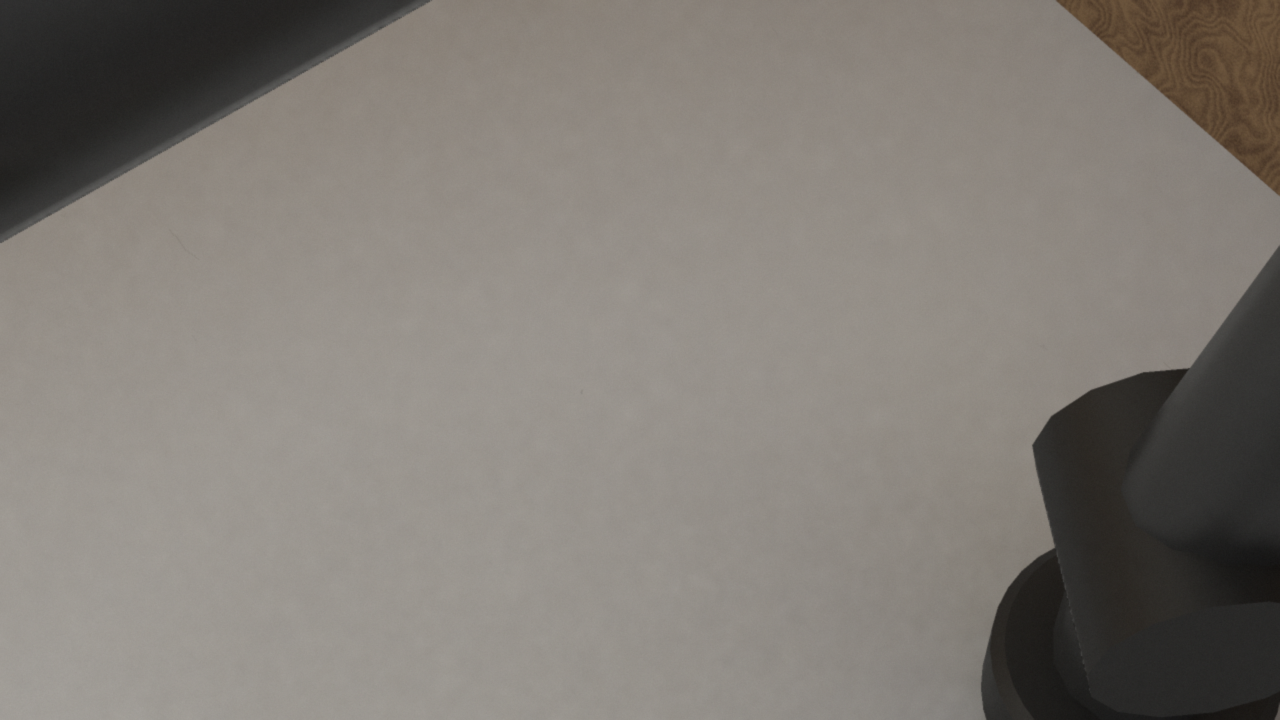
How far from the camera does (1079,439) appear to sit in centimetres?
55.3

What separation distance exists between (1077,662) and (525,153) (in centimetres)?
31.1

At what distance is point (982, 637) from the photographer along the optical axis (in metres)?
0.66

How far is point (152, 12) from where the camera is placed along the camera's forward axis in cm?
20.7

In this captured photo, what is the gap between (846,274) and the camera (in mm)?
743

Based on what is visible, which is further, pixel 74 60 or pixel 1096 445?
pixel 1096 445

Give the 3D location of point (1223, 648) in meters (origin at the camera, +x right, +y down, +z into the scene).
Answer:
(0.155, 0.077, 0.529)

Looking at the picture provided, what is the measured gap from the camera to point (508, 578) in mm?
674

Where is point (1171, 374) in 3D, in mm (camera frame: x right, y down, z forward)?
(147, 4, 549)

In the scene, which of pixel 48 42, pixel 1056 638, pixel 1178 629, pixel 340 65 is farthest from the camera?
pixel 340 65

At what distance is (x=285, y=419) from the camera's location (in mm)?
714

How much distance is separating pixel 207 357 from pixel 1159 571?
367mm

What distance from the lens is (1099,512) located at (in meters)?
0.54

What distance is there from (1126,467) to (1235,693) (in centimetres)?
7.4

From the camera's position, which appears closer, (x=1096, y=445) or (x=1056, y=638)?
(x=1096, y=445)

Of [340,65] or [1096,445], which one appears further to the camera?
[340,65]

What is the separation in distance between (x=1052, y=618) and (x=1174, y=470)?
0.12 metres

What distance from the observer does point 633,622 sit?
0.66 m

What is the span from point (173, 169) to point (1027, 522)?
0.36 metres

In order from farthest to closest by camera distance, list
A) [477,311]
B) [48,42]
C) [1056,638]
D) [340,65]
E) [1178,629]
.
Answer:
[340,65], [477,311], [1056,638], [1178,629], [48,42]

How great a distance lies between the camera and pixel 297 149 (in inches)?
30.99

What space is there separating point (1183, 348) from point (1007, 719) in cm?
17.9

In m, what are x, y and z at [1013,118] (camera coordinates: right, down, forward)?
(0.147, -0.095, 0.784)
